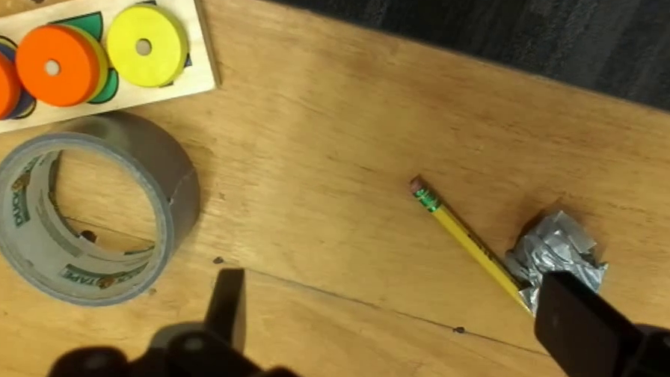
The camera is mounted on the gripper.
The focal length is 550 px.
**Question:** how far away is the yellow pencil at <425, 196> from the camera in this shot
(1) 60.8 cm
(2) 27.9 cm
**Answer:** 2

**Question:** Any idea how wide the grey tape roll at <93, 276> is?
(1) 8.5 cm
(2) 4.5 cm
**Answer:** 1

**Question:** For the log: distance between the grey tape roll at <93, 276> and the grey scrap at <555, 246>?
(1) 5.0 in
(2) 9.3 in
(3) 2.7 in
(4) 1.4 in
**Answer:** 2

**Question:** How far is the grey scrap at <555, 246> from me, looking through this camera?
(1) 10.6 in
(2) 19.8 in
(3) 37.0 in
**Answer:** 1

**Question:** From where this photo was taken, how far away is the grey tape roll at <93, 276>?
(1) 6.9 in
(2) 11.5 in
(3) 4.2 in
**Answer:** 2

